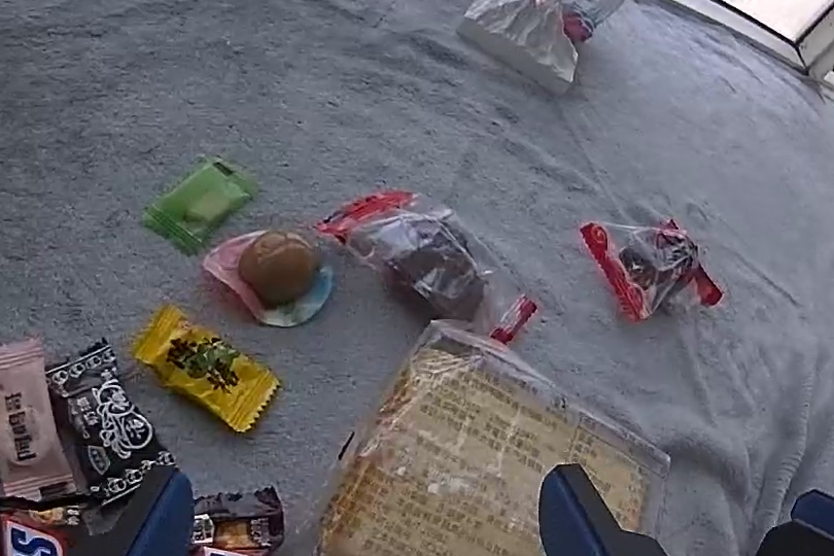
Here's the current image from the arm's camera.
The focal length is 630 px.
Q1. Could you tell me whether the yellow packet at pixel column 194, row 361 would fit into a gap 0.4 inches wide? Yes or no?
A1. No

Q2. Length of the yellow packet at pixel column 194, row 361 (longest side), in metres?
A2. 0.047 metres

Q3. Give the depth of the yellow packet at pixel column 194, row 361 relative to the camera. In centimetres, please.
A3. 19.6 centimetres

